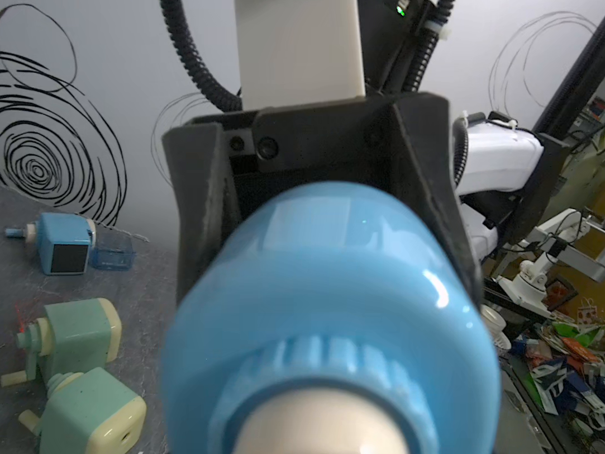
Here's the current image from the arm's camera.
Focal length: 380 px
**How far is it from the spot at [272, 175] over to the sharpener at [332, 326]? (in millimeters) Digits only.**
96

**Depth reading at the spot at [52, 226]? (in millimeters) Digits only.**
534

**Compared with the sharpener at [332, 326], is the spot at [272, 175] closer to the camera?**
No.

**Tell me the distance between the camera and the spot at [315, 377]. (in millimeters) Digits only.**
56

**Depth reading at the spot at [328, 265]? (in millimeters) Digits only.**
60

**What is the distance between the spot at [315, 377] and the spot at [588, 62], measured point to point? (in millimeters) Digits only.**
772

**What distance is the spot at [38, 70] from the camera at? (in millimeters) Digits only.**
657

